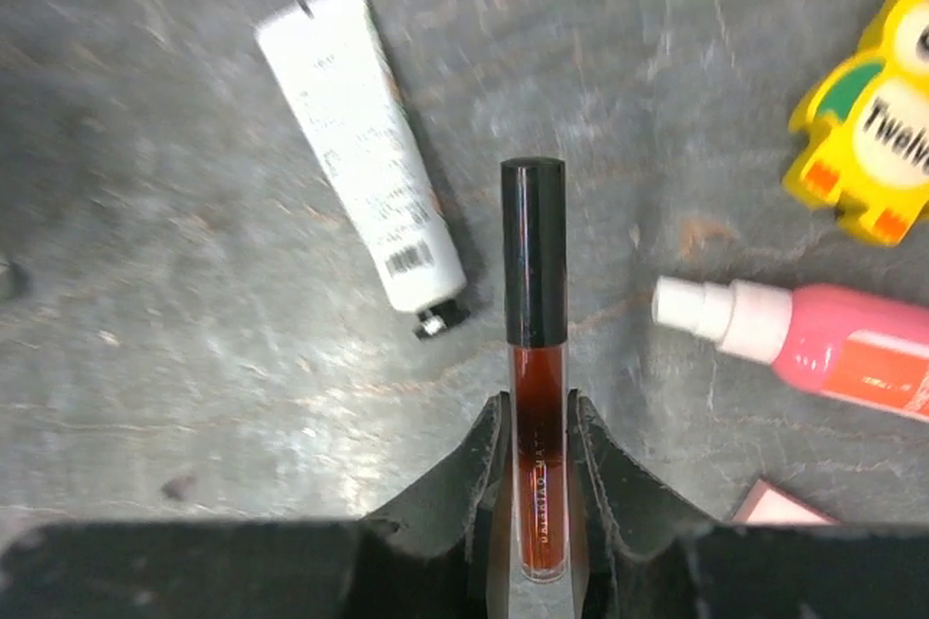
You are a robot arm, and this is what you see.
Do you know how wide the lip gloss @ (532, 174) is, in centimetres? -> Approximately 1.1 centimetres
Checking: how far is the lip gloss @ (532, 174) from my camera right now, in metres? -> Approximately 0.119 metres
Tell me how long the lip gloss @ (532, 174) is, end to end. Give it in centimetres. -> Approximately 9.3 centimetres
